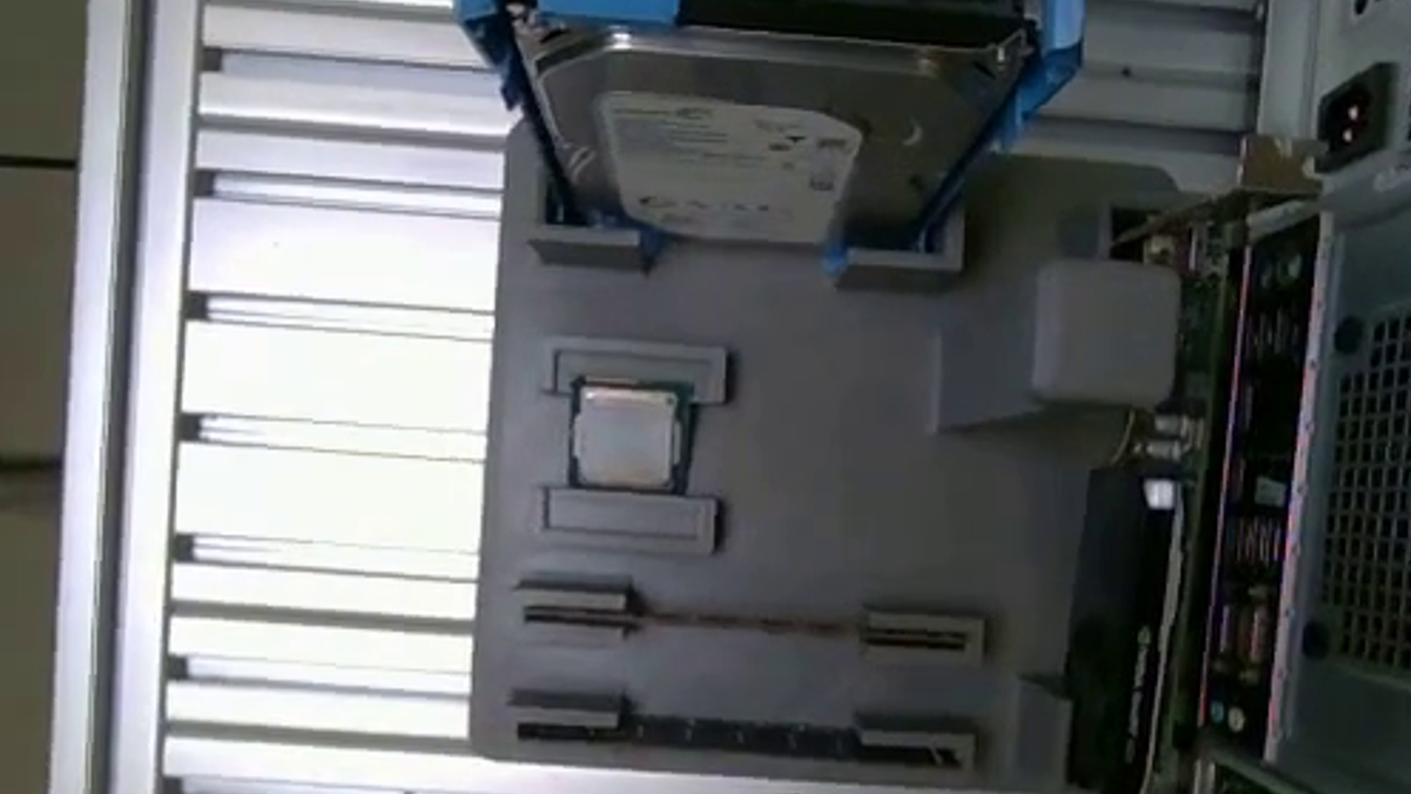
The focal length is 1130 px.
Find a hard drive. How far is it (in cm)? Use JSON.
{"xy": [723, 135], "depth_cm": 25.6}
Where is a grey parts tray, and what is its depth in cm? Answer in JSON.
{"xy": [783, 445], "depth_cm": 35.8}
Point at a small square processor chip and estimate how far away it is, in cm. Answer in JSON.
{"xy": [632, 433], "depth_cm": 34.9}
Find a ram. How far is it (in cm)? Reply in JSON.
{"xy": [723, 732], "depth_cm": 36.1}
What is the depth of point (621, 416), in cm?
34.8
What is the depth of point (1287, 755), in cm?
30.9
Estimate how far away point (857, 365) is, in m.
0.358
